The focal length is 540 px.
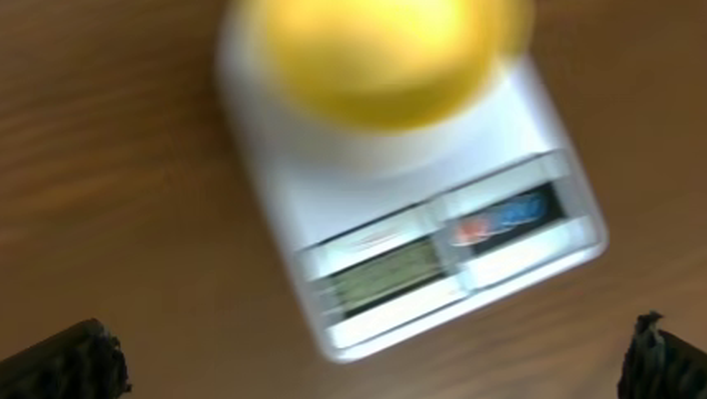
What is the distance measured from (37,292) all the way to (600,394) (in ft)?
0.992

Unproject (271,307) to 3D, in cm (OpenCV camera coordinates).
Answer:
(-4.3, 5.7, 29.0)

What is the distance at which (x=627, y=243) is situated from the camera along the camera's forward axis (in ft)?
0.969

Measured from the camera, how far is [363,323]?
0.893ft

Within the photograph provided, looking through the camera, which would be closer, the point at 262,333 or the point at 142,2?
the point at 262,333

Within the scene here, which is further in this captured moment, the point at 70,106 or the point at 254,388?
the point at 70,106

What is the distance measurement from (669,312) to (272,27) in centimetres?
25.9

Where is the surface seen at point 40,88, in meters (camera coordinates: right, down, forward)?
(-0.180, -0.064, 0.311)

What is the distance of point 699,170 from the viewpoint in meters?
0.302

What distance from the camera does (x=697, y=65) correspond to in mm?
314

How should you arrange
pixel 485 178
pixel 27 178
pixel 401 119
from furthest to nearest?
pixel 27 178
pixel 485 178
pixel 401 119

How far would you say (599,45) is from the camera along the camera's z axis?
0.316m

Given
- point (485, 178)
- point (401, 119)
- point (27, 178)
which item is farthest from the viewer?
point (27, 178)

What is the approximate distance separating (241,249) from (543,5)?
0.232 metres

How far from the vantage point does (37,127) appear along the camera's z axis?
1.007 feet

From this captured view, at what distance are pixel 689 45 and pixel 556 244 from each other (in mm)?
160

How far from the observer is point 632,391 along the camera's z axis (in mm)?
98

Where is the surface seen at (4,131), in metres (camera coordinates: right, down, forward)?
(-0.197, -0.039, 0.307)

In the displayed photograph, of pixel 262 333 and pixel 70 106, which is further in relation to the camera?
pixel 70 106

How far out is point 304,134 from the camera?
261 mm

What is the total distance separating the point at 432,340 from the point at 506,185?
3.58 inches

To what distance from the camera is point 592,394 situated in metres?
0.282

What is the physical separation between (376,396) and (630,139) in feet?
0.672
